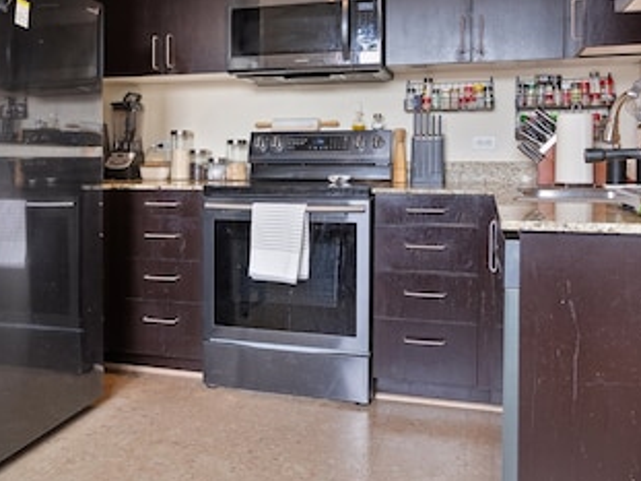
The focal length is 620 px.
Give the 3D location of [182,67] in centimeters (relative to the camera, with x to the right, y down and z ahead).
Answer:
(-71, -89, 309)

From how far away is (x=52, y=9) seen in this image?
81.7 inches

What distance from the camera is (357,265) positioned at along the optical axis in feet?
8.82

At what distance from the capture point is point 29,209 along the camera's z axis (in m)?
2.04

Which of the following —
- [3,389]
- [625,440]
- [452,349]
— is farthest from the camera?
[452,349]

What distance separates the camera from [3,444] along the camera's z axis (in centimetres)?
204

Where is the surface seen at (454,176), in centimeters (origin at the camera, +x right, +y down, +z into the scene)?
(66, -33, 311)

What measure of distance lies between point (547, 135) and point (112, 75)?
2193 millimetres

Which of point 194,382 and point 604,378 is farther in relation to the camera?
point 194,382

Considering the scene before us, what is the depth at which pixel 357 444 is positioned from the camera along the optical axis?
236cm

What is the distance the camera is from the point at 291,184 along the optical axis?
9.79ft

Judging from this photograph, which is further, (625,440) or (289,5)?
(289,5)

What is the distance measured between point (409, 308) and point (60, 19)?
1.78 m

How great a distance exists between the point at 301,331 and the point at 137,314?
83 centimetres

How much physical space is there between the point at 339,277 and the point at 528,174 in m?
1.08

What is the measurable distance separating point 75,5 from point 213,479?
1728 mm

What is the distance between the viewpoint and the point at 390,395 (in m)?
2.83

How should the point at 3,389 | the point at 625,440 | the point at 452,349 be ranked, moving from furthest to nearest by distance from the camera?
1. the point at 452,349
2. the point at 3,389
3. the point at 625,440

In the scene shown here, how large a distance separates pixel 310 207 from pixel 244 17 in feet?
3.30

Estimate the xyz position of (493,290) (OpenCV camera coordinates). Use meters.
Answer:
(0.70, 0.19, 2.60)

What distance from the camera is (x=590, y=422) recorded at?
1.37 metres

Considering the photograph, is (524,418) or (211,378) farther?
(211,378)

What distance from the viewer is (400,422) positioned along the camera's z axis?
2580 millimetres
